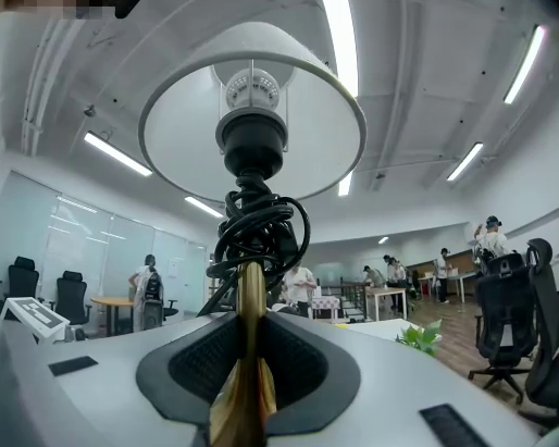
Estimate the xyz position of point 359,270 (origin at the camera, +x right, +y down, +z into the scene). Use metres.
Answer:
(2.403, 1.366, 4.638)

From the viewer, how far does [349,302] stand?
4.70 meters

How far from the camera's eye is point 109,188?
221.8 centimetres

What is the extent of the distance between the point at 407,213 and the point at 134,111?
593.9 cm

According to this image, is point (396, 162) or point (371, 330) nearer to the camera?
point (371, 330)

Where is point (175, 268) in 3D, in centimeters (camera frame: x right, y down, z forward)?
(-260.8, 113.1, 357.7)

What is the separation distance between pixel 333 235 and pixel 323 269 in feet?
4.64

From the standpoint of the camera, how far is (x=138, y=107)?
5.273 ft

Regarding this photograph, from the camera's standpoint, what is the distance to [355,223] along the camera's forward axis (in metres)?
4.03

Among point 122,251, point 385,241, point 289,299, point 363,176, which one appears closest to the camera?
point 289,299

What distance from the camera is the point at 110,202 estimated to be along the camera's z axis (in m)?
2.23

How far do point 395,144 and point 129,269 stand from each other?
5.75 m

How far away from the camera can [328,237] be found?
4100mm

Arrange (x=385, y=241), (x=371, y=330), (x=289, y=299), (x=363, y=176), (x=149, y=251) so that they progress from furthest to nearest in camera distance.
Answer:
(x=385, y=241) > (x=363, y=176) > (x=149, y=251) > (x=289, y=299) > (x=371, y=330)

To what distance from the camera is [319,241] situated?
414.0 centimetres

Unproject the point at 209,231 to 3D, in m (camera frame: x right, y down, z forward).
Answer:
(-2.296, 0.244, 5.080)

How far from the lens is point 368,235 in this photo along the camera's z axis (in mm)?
3861

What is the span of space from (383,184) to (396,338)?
4.07 meters

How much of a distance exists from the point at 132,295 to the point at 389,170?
565.8 centimetres

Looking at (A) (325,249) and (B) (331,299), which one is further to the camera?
(A) (325,249)

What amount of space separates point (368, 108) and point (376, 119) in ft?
0.96

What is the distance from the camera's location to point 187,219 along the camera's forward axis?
424.9cm

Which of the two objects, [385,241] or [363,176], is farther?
[385,241]
